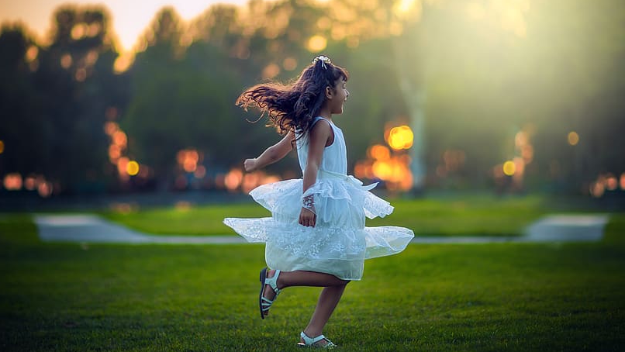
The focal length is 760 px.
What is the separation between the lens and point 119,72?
6848cm

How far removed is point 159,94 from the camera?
54.8 m

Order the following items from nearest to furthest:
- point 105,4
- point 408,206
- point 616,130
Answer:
point 408,206 < point 616,130 < point 105,4

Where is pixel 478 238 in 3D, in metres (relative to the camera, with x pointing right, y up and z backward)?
(3.86, -1.45, -17.48)

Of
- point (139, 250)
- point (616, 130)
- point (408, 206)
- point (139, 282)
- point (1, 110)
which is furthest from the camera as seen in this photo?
point (1, 110)

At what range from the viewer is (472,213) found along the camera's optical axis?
26941 millimetres

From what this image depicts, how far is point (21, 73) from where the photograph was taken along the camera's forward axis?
54.5 m

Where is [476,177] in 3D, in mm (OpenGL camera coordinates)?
(16766, -198, -77004)

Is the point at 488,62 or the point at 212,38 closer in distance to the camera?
the point at 488,62

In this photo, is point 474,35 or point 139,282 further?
point 474,35

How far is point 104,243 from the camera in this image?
16179 millimetres

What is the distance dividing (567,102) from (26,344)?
31.9 m

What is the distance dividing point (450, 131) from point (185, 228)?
44586mm

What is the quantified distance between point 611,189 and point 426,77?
1683 centimetres

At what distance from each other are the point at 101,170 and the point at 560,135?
35175 millimetres

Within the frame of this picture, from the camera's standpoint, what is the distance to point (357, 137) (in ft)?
182

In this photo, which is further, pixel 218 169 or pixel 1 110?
pixel 218 169

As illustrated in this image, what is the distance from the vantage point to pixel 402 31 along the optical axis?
45430 millimetres

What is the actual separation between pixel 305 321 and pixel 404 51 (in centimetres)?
4042

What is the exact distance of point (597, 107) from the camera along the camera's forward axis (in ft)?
115

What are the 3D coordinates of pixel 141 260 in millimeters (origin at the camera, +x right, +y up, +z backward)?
(-2958, -1469, -13084)

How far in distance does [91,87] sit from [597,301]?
62859 millimetres

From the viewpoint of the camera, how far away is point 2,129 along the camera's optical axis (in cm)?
4593
